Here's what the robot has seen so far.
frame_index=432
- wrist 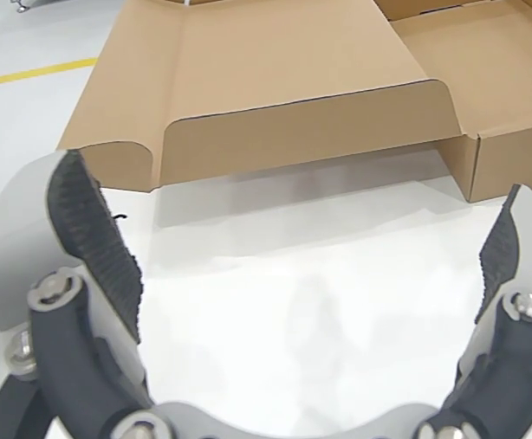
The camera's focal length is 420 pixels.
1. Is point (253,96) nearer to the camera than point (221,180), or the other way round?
That would be point (253,96).
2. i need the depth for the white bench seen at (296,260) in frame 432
I'd estimate 0.312 m.
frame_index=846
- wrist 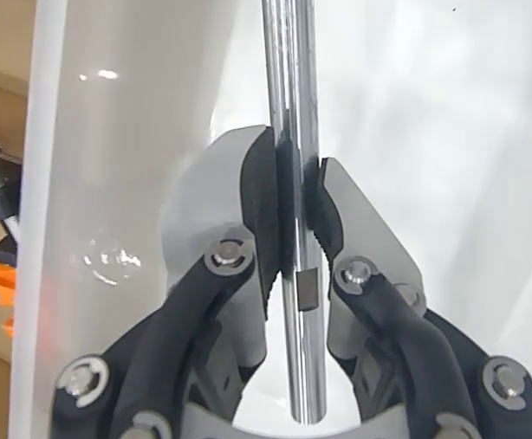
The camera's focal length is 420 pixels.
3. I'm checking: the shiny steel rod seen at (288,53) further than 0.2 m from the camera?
No
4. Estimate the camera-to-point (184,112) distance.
About 0.202 m from the camera.
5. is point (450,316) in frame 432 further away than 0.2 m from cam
Yes
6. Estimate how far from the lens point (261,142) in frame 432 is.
It's 0.248 m away.
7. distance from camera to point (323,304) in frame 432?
Around 0.286 m.
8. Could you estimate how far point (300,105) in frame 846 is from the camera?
0.116 m.
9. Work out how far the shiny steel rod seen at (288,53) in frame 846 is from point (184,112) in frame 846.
~0.104 m
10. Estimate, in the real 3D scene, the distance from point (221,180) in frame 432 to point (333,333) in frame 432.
Just about 0.176 m.
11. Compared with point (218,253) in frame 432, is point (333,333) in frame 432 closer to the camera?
Yes
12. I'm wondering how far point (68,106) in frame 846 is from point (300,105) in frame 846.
~0.079 m
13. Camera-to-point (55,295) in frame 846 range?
Close to 0.168 m.
